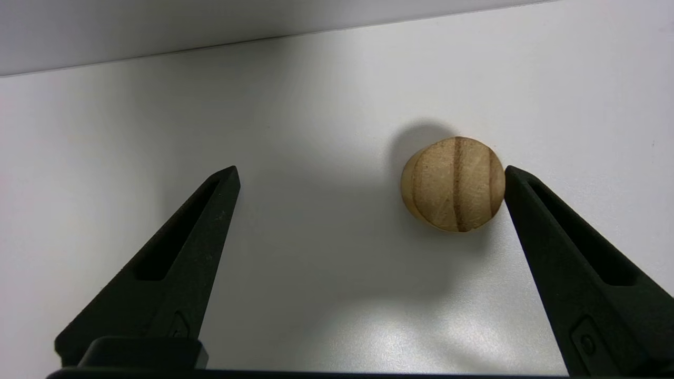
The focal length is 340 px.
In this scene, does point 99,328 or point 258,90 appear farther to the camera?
point 258,90

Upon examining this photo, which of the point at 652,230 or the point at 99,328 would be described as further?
the point at 652,230

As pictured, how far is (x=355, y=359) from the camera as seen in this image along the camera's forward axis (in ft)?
0.454

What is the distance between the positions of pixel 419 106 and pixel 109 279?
0.150 meters

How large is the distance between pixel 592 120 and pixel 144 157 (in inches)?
7.63

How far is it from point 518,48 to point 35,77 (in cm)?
21.1

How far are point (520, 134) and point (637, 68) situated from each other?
61 millimetres

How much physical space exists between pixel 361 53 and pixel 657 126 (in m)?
0.133

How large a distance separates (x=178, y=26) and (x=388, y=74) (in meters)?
0.091

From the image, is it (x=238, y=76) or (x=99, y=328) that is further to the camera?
(x=238, y=76)

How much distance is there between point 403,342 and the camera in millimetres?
140

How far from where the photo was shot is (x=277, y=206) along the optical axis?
14.1 centimetres

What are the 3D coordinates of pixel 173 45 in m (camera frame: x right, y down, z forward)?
(-0.071, -0.064, 0.146)

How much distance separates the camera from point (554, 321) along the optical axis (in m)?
0.093

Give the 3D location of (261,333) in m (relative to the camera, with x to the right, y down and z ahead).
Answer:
(-0.031, 0.056, 0.136)

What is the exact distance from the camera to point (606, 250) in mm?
86

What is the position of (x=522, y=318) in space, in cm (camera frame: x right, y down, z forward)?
(7.7, 5.2, 14.3)

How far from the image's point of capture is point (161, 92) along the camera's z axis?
145 mm

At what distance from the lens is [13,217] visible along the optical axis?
5.71 inches

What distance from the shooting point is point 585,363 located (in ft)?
0.260

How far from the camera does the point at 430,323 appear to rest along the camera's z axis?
14.1 centimetres
